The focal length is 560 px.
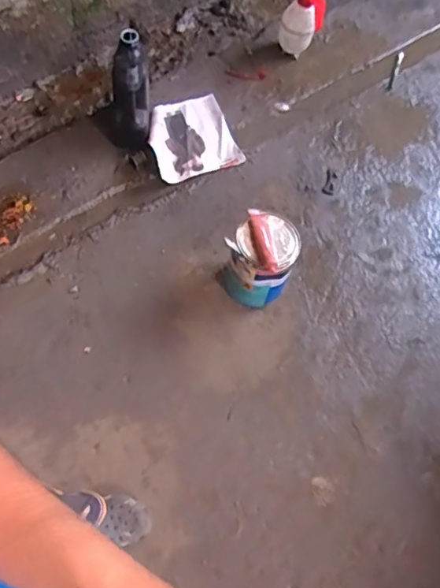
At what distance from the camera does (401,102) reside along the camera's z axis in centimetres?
176.9

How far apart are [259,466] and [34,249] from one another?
803 mm

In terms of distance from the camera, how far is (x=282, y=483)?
1.31 metres

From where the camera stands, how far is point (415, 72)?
5.946ft

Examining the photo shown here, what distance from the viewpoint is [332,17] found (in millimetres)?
1838

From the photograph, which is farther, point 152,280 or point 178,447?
point 152,280

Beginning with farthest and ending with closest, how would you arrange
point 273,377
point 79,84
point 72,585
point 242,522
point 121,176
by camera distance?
1. point 79,84
2. point 121,176
3. point 273,377
4. point 242,522
5. point 72,585

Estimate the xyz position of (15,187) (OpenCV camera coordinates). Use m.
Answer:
(-0.572, -0.295, 1.525)

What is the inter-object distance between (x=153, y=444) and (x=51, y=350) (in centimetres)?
34.9

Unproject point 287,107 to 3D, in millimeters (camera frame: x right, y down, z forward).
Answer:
(208, -574, 1726)

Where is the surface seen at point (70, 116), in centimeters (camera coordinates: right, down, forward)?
(-46.0, -54.5, 168.3)

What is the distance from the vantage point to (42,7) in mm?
1522

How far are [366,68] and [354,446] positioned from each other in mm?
1174

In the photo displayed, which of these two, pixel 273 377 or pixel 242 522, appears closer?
pixel 242 522

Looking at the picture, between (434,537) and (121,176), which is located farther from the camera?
(121,176)

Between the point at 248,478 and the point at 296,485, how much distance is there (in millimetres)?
112

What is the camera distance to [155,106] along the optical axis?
64.65 inches

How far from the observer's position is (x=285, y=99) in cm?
173.9

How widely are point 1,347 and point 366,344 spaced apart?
93.5cm

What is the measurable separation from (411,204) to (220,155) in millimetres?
567

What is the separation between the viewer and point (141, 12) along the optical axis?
1.73m

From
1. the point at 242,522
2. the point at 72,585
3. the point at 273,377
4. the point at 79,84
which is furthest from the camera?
the point at 79,84

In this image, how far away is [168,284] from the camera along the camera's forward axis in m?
1.47
